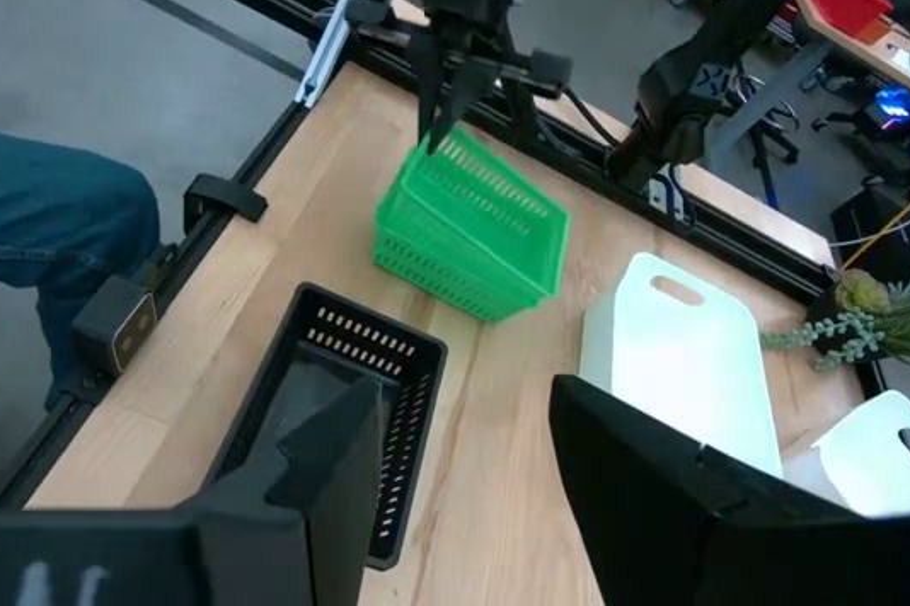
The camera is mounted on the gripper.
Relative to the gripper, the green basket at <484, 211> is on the right.
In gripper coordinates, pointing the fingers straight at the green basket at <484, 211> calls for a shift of 5.6 centimetres right and 4.7 centimetres down.
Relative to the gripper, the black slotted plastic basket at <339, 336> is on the left.
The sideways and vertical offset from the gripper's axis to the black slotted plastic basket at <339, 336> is 6.3 centimetres left and 10.6 centimetres down.
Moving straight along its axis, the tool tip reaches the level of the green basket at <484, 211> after 41.9 centimetres.
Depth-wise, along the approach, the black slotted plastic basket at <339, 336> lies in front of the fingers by 26.6 centimetres.
